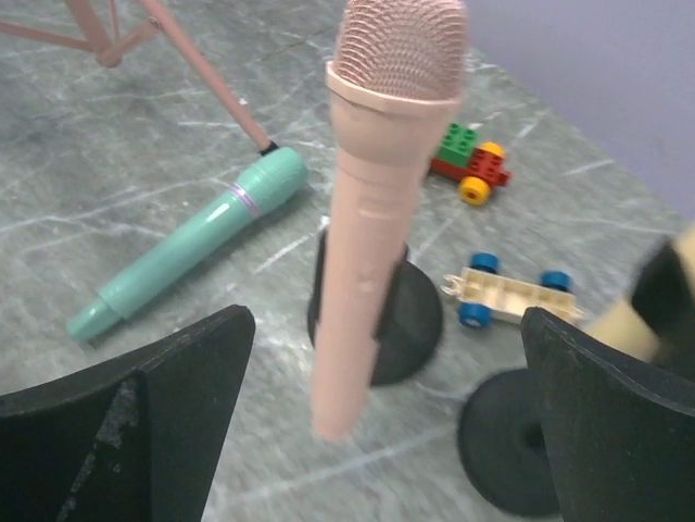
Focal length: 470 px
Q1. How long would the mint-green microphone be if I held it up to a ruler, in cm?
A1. 23.3

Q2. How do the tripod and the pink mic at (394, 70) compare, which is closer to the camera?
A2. pink mic

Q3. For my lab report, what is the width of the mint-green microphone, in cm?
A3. 3.2

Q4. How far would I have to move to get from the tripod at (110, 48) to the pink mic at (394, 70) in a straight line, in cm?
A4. 41.6

